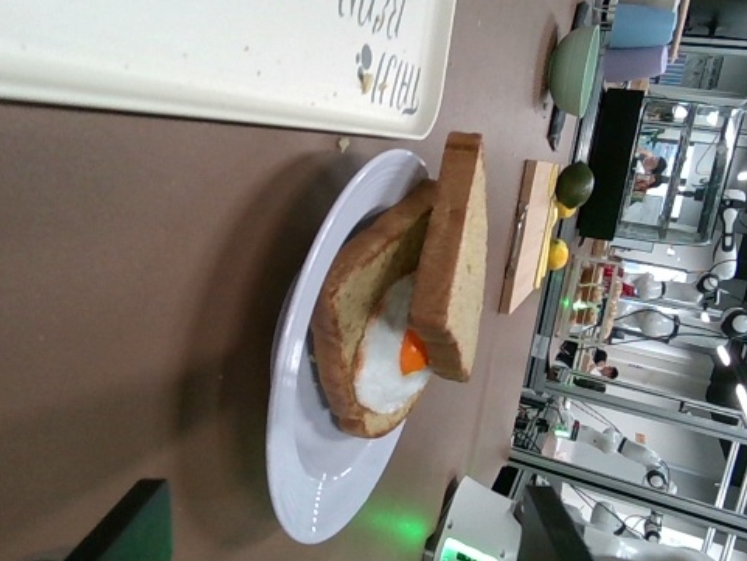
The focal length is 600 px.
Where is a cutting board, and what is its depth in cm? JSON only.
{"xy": [539, 181], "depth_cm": 93.4}
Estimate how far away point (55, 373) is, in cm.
18.1
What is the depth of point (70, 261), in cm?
17.8
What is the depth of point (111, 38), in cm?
17.2
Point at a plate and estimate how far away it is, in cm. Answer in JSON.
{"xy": [325, 470], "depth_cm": 34.2}
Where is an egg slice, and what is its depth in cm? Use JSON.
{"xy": [393, 372], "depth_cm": 34.6}
